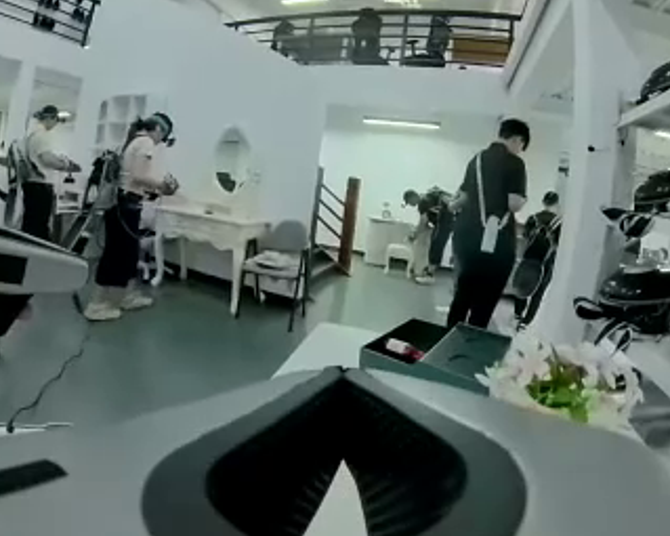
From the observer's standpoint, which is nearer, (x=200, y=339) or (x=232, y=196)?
(x=200, y=339)

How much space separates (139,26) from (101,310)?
354.7 cm

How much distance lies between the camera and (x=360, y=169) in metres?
5.205

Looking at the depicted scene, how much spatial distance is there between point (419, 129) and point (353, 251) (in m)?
2.354

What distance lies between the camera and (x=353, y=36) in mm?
3910

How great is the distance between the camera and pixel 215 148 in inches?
115.00

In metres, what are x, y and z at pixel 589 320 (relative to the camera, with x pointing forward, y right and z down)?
(1.079, 1.014, 0.245)

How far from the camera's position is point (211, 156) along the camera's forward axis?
9.691 feet

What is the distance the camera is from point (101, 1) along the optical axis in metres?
3.219

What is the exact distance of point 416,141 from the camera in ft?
15.793

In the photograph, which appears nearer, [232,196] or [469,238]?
[469,238]

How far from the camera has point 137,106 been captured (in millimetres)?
2941

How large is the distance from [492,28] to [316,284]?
4036 mm

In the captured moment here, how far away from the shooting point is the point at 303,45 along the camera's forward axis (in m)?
4.156

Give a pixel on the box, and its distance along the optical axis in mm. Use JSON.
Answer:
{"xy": [435, 352], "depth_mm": 623}

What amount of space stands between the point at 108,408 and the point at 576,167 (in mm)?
2529

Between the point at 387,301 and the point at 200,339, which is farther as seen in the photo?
the point at 387,301

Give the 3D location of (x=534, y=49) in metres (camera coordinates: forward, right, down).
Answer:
(1.956, 1.664, -1.754)
